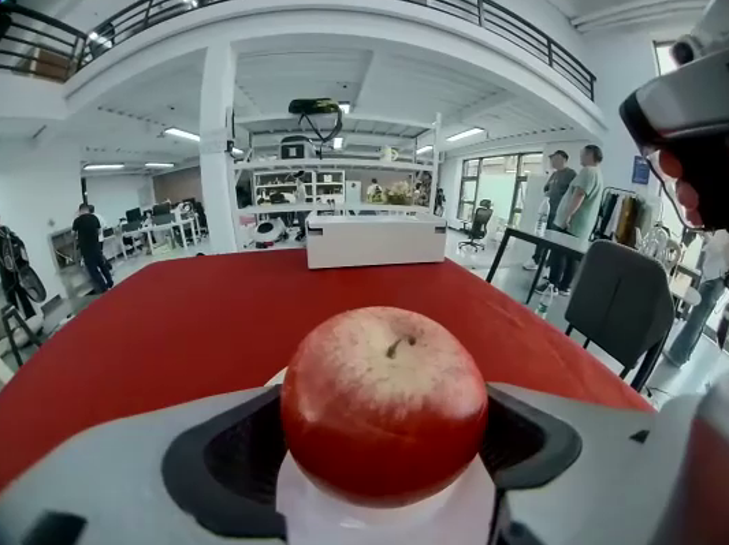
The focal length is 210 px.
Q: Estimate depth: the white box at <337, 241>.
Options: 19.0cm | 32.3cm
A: 32.3cm
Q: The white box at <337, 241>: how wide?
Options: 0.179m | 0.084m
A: 0.084m
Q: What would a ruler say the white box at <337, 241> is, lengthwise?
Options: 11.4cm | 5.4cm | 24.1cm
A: 24.1cm
